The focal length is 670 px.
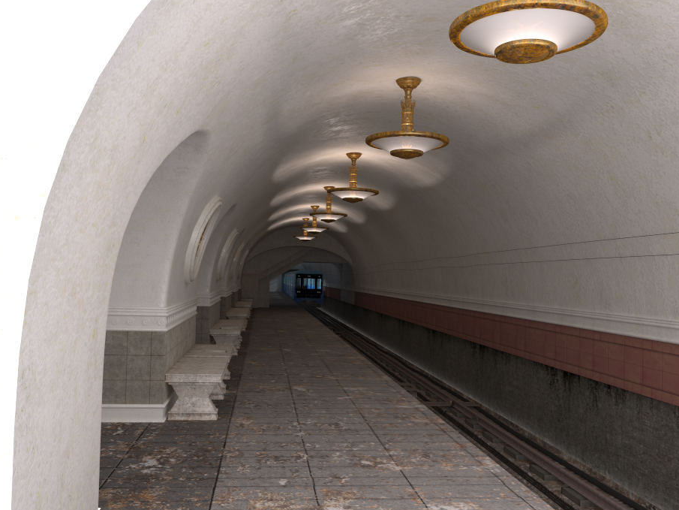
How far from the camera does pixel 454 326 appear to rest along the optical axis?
15802mm

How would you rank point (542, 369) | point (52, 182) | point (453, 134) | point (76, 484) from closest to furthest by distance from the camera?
point (76, 484), point (52, 182), point (453, 134), point (542, 369)

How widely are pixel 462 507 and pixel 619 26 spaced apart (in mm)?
4080

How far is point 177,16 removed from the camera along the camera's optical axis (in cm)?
338

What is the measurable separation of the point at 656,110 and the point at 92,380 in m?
5.47

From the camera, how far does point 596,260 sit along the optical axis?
352 inches

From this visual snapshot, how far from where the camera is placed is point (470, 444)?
6515 mm

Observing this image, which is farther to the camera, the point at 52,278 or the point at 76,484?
the point at 76,484

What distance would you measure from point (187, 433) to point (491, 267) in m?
7.99

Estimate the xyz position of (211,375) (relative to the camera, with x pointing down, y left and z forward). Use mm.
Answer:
(1315, 1405, 7273)

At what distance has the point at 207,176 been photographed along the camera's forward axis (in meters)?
7.24

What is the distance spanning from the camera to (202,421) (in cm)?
720

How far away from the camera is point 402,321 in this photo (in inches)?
870

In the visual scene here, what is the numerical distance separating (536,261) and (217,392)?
18.3ft

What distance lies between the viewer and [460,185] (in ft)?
40.1

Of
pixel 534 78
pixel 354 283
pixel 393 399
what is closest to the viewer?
pixel 534 78

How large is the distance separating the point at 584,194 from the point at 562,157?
574mm

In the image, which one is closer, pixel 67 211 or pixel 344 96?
pixel 67 211

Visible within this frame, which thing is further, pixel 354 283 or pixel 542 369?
pixel 354 283

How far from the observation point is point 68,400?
12.0ft

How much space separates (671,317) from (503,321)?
5.26 m

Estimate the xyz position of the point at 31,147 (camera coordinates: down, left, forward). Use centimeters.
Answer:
(-79, 228, 494)

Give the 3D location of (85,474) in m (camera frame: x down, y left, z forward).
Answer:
(1.34, 1.56, 4.05)
